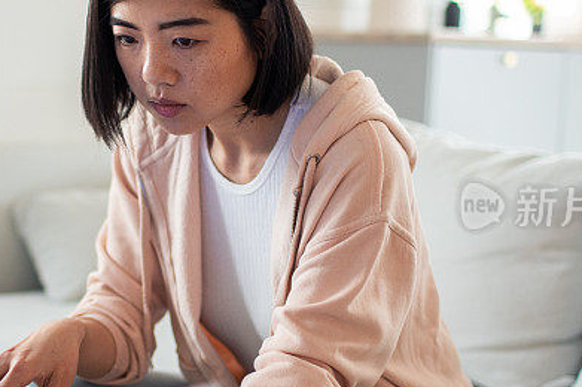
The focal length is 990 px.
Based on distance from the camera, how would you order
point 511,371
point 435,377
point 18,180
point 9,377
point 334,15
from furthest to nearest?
point 334,15 → point 18,180 → point 511,371 → point 435,377 → point 9,377

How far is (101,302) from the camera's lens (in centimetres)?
127

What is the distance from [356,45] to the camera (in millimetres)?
3595

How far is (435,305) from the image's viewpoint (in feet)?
3.99

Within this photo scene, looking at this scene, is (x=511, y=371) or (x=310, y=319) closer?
(x=310, y=319)

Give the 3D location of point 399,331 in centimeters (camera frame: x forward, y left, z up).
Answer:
(105, -11, -14)

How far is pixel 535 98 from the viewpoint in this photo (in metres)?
3.79

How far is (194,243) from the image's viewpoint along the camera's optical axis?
4.06 feet

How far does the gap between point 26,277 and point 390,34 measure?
5.64 ft

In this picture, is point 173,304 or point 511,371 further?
point 511,371

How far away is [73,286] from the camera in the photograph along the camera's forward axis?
2178mm

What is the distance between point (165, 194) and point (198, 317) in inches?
6.6

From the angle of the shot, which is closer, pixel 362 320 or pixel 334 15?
pixel 362 320

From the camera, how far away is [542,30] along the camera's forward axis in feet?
14.9

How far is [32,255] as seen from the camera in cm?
228

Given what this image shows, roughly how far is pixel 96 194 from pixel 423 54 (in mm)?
1609

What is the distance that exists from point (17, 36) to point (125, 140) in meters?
1.70

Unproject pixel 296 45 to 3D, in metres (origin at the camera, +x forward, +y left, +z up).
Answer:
(1.11, -0.01, 0.17)

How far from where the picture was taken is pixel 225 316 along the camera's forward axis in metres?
1.28

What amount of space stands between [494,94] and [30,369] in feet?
9.67

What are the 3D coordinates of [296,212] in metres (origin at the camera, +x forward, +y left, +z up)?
(1.11, -0.01, -0.02)

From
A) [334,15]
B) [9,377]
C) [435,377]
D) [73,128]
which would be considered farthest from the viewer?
[334,15]

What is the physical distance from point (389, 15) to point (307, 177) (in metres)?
2.61
